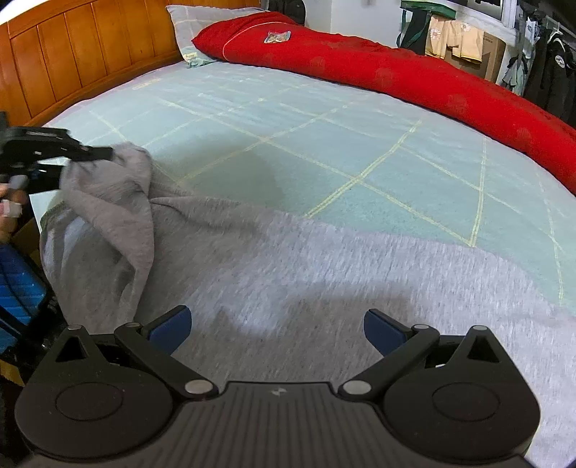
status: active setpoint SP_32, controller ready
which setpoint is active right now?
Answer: SP_32
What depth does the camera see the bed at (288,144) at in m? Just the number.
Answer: 0.373
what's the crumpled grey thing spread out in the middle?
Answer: a grey cloth or garment
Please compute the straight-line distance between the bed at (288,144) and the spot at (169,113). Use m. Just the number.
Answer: 0.301
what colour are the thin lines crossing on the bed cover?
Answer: the lines are yellow.
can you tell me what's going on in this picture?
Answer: a grey cloth is spread over a light blue-green bed with a long red bolster at the back, while a gripper on the left holds part of the cloth and two black gripper fingers show at the bottom.
